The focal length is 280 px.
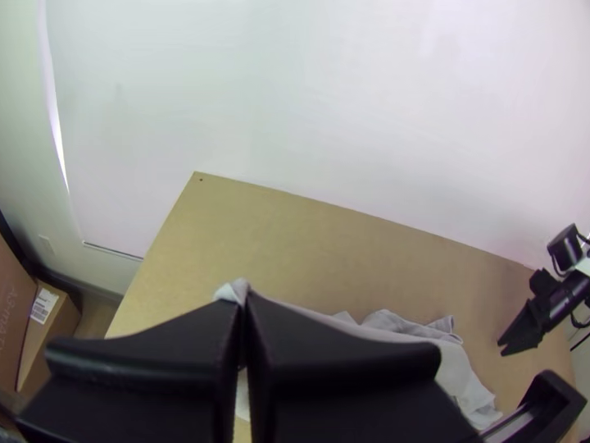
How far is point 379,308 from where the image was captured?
1.476 feet

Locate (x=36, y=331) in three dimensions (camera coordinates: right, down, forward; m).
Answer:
(-0.977, 0.439, 0.689)

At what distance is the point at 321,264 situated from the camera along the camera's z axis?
1.596ft

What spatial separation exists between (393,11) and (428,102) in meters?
0.18

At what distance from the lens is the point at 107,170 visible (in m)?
0.59

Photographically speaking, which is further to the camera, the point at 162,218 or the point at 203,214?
the point at 162,218

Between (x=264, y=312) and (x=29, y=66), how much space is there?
0.80 metres

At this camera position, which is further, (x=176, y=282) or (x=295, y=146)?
(x=295, y=146)

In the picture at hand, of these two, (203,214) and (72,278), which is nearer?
(203,214)

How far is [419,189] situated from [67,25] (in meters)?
0.85

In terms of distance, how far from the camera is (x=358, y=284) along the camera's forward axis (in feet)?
1.56

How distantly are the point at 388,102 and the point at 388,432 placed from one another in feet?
1.75

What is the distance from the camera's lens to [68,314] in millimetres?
877

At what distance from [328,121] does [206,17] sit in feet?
0.96

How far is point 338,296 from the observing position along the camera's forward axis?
0.45 m

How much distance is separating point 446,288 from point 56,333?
1344 millimetres

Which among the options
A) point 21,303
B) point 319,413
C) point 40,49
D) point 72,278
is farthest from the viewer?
point 72,278

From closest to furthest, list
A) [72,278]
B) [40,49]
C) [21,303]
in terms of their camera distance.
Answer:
[40,49] → [21,303] → [72,278]

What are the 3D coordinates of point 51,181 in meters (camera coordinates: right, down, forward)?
(-0.733, -0.129, 0.621)

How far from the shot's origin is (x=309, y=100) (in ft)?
1.58

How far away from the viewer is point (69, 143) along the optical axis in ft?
1.75

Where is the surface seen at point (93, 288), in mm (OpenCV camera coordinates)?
(-902, 311, 1027)

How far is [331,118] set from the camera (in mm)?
504
